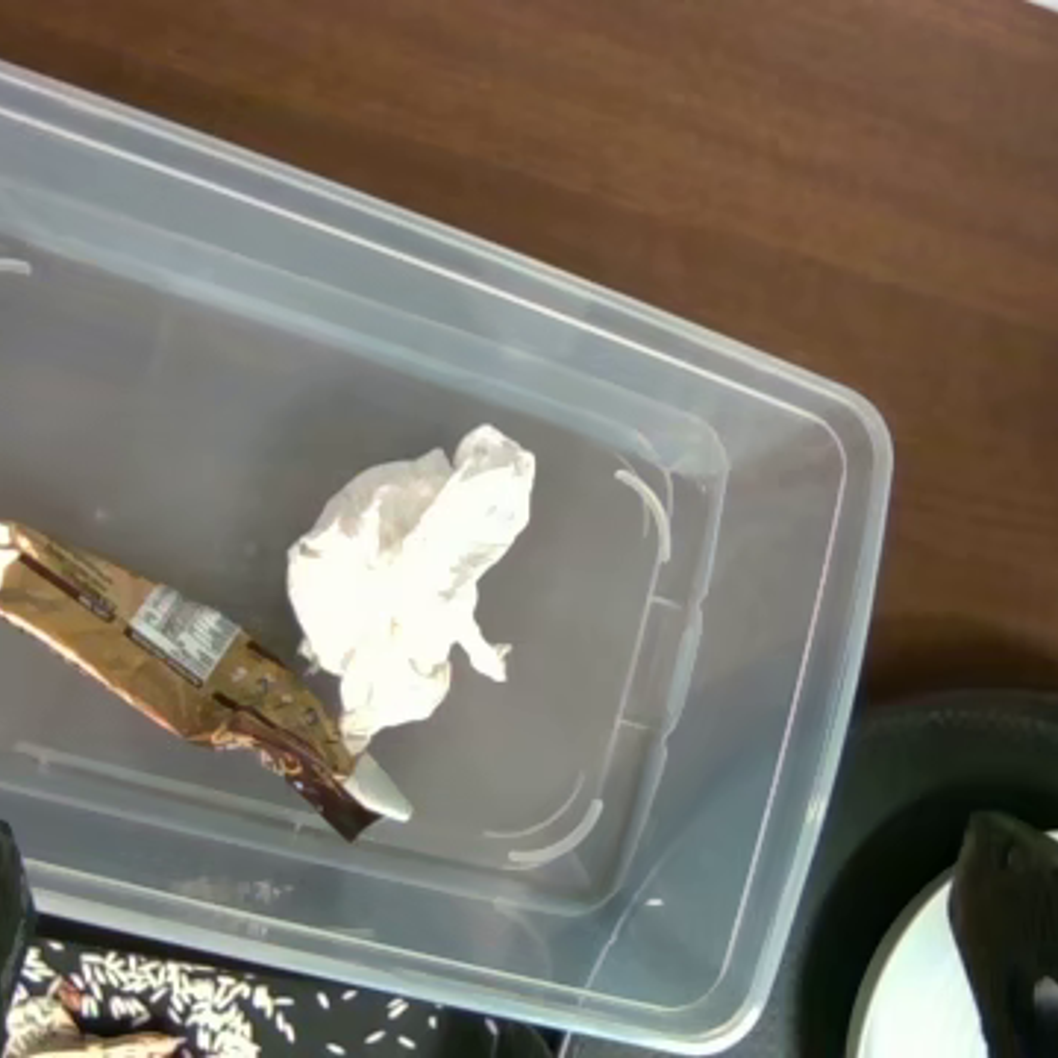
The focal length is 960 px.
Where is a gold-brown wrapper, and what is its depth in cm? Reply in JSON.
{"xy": [160, 648], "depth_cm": 29.9}
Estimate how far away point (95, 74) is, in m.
0.341
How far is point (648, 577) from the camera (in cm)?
36.3
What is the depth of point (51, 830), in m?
0.295
